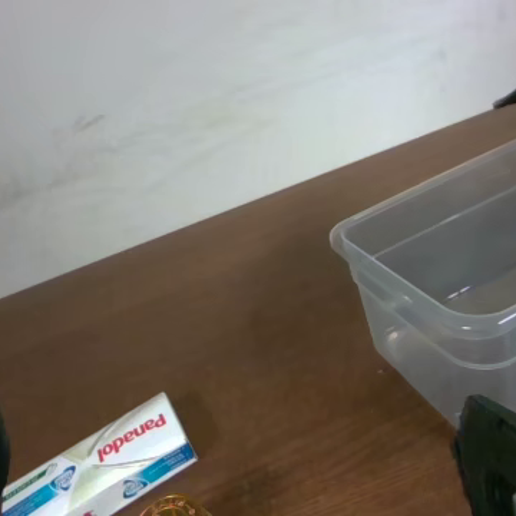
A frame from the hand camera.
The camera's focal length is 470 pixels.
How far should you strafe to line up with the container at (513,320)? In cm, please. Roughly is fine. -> Probably 12 cm right.
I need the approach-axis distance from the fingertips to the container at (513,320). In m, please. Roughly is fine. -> 0.09 m ahead.
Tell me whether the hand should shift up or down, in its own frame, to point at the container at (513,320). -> Shift down.
